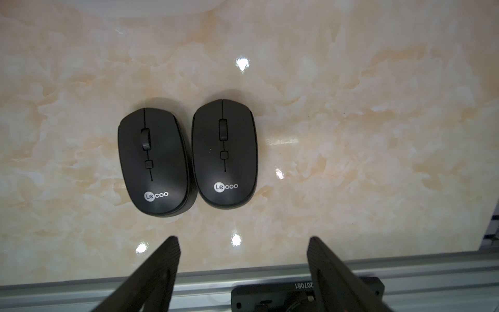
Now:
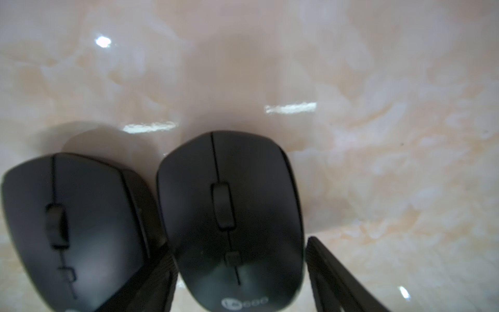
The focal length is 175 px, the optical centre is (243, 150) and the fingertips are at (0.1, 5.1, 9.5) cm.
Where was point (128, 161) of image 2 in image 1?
[176, 114]
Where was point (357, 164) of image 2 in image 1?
[288, 125]
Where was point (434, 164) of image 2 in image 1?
[325, 129]
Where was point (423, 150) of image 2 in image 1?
[319, 121]
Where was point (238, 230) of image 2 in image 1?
[228, 141]
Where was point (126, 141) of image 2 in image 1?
[178, 104]
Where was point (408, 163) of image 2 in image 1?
[313, 128]
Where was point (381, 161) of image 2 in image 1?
[299, 125]
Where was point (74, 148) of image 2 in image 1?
[152, 106]
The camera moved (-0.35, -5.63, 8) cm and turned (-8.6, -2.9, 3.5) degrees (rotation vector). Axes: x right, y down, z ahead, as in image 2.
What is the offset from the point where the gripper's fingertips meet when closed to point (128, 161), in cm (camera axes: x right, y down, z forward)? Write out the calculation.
Same point in image 1: (176, 114)
Lens distortion: small
With the camera's turn undone = (176, 114) rotated by (8.6, 2.9, -3.5) degrees = (181, 91)
Parallax in y = 91 - 161 = -70 px
Pixels from centre = 91 - 150 = -59 px
Depth = (focal length * move down - pixels from centre * move ahead) / parallax = (175 * (-5.63) - (-59) * 8) / (-70) = (-985.25 - (-472)) / (-70) = -513.25 / (-70) = 7.3 cm
Right of the camera = (x - centre x) * depth / focal length = (128 - 243) * 7.3 / 175 = -4.8 cm
Down from the camera = (y - centre y) * depth / focal length = (161 - 150) * 7.3 / 175 = 0.5 cm
Offset = (right, down, depth) - fingertips = (-4.8, 0.5, 7.3) - (0.1, 5.1, 9.5) = (-4.9, -4.6, -2.2) cm
Between the fingers? no
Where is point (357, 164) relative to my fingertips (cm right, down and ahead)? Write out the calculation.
Same point in image 1: (288, 125)
Lens distortion: small
With the camera's turn undone = (288, 125) rotated by (8.6, 2.9, -3.5) degrees = (297, 94)
Parallax in y = 94 - 164 = -70 px
Pixels from centre = 94 - 150 = -56 px
Depth = (focal length * move down - pixels from centre * move ahead) / parallax = (175 * (-5.63) - (-56) * 8) / (-70) = (-985.25 - (-448)) / (-70) = -537.25 / (-70) = 7.7 cm
Right of the camera = (x - centre x) * depth / focal length = (357 - 243) * 7.7 / 175 = 5.0 cm
Down from the camera = (y - centre y) * depth / focal length = (164 - 150) * 7.7 / 175 = 0.6 cm
Offset = (right, down, depth) - fingertips = (5.0, 0.6, 7.7) - (0.1, 5.1, 9.5) = (4.9, -4.5, -1.8) cm
Between the fingers? no
